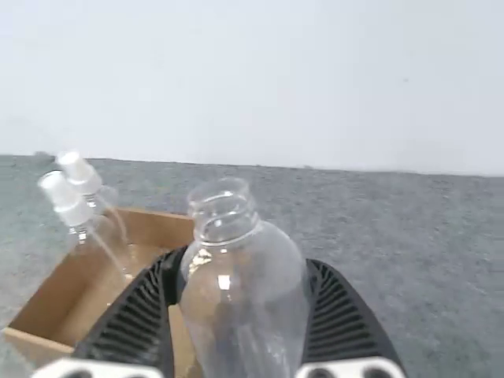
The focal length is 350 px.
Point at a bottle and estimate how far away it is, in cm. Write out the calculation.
Pixel: (244, 303)
Opposite edges: (181, 277), (307, 277)
Apparent span = 307 − 181 = 126 px
Actual span ≈ 4.1 cm
Distance from the camera = focal length × actual span / apparent span = 350 × 4.1 / 126 = 11.4 cm
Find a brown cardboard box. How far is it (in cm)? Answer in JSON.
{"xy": [61, 311], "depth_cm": 34.4}
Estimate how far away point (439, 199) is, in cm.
43.3
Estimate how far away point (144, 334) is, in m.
0.09
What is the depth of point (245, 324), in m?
0.11
